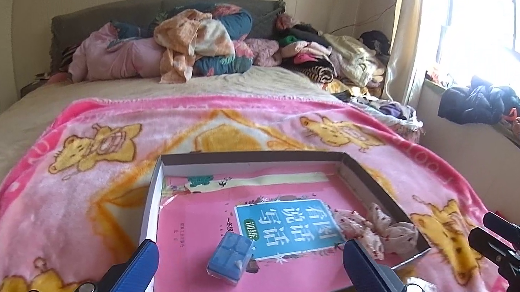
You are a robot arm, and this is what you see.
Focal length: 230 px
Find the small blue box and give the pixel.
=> (229, 259)
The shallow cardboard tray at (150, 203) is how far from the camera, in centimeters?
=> 22.8
